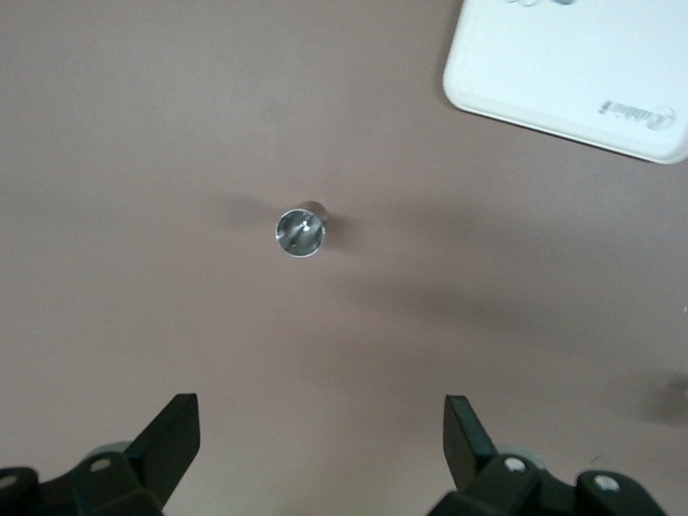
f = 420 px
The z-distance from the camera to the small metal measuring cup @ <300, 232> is 41.4 cm.
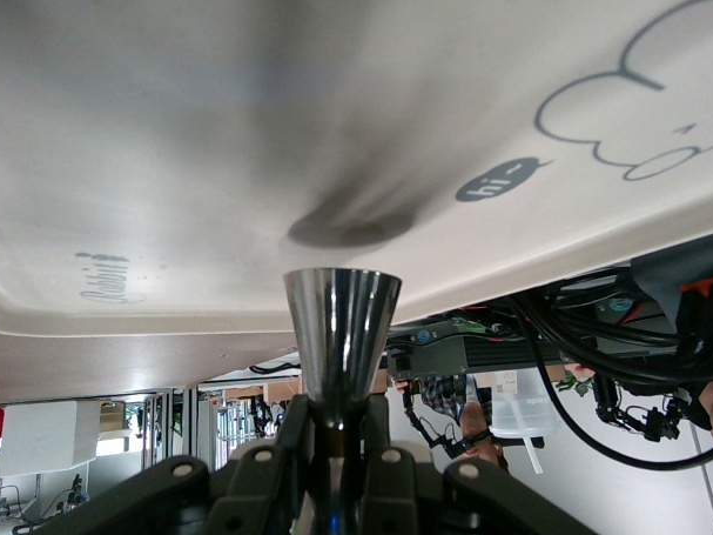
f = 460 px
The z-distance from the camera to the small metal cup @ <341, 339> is 13.5 cm.
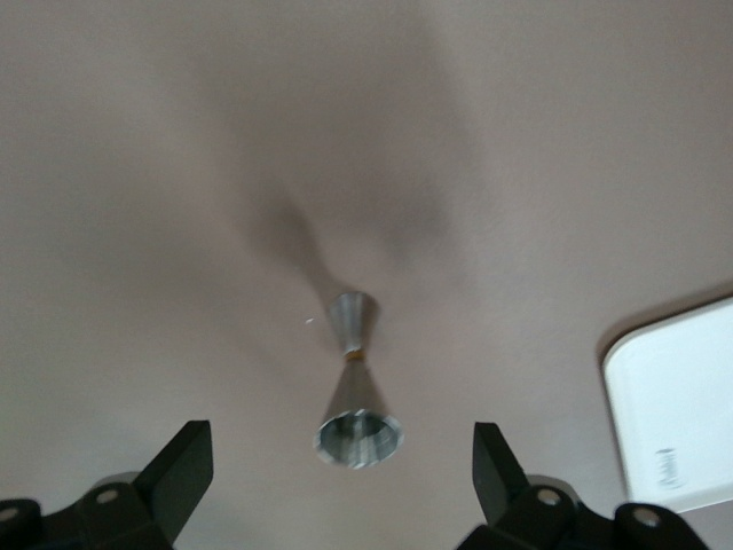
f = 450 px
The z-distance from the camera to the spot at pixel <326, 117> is 25.5 cm.
